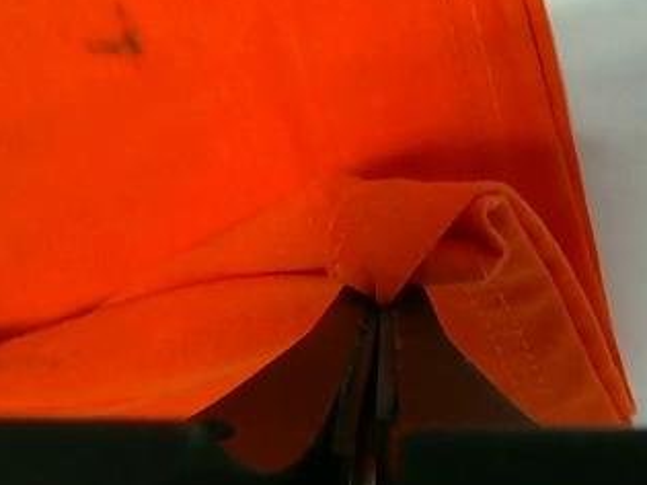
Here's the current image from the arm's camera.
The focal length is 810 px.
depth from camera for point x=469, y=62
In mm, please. 184
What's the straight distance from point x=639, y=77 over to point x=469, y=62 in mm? 40
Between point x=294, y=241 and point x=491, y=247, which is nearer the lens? point x=491, y=247
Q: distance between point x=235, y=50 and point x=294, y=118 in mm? 22
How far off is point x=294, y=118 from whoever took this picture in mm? 198
